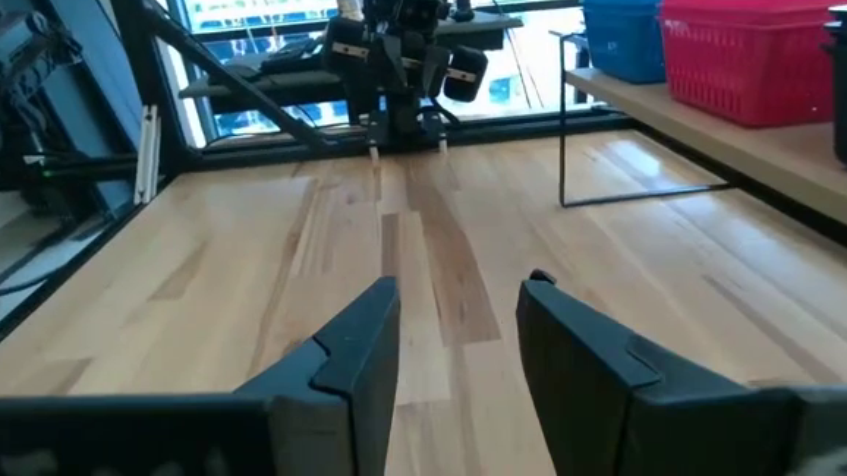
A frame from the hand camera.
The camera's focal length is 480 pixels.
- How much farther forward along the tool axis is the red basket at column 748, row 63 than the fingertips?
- 17.8 cm
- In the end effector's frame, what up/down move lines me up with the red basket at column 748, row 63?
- Up: 4.3 cm
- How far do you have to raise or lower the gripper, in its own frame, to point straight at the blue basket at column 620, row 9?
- Up: 7.8 cm
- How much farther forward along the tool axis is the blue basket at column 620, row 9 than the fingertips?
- 33.2 cm
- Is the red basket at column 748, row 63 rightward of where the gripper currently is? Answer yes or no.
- Yes
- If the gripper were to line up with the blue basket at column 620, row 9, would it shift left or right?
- Right
